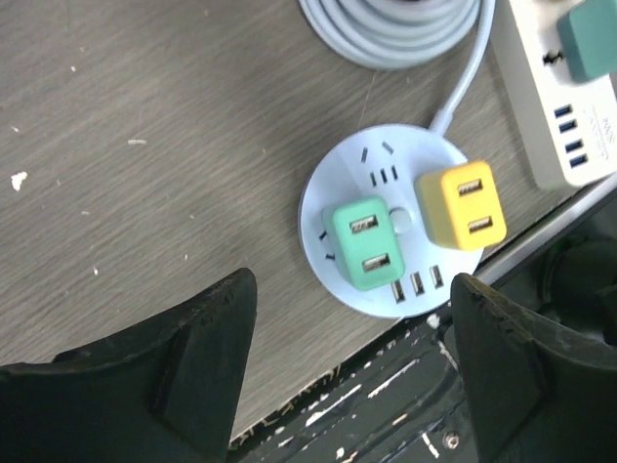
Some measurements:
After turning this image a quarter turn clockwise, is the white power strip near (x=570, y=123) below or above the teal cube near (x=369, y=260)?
Below.
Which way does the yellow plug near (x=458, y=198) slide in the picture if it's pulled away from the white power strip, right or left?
Left.
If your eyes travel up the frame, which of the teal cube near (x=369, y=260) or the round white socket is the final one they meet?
The round white socket.
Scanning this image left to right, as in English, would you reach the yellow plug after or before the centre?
After.
